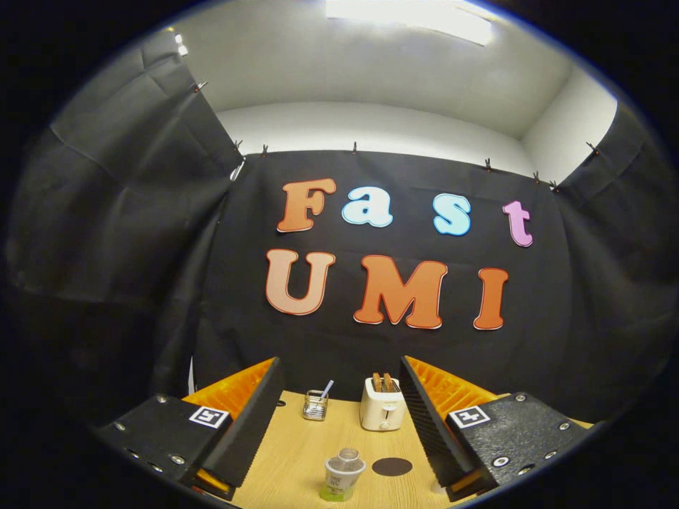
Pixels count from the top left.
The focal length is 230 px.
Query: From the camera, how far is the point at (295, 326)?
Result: Estimated at 869 millimetres.
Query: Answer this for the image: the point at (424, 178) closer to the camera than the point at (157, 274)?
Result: No
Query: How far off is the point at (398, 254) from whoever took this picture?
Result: 930 millimetres or so.
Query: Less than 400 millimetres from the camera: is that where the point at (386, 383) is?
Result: No
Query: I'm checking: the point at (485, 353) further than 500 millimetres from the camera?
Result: Yes
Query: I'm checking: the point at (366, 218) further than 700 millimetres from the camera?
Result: Yes
